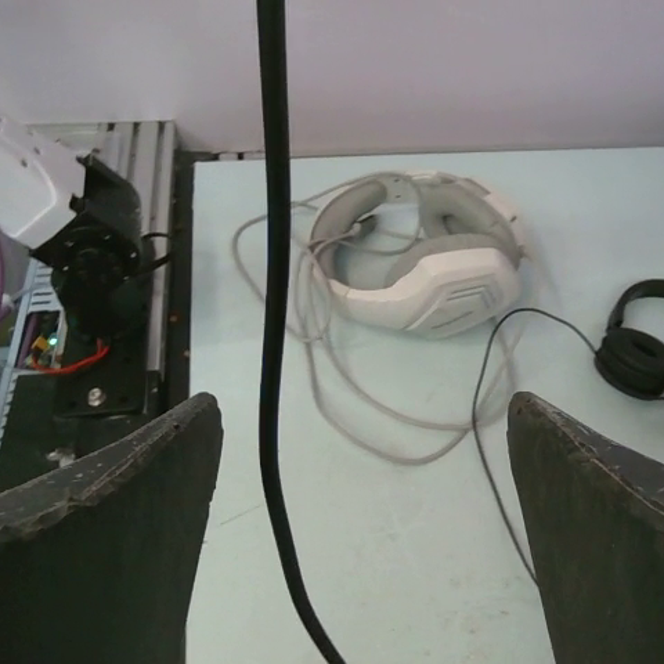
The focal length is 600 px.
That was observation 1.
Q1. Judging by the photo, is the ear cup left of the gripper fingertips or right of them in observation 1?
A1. right

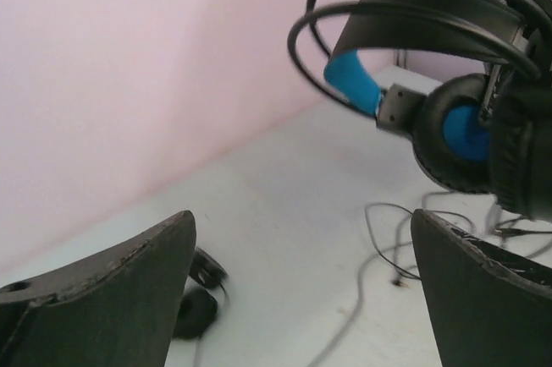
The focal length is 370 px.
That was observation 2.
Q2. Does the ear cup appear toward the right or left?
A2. right

